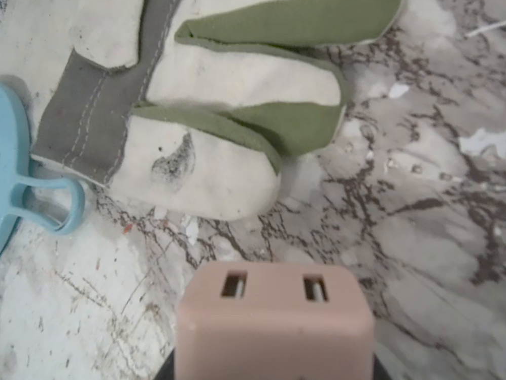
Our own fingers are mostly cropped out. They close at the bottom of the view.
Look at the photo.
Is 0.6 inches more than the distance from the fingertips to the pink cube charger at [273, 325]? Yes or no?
no

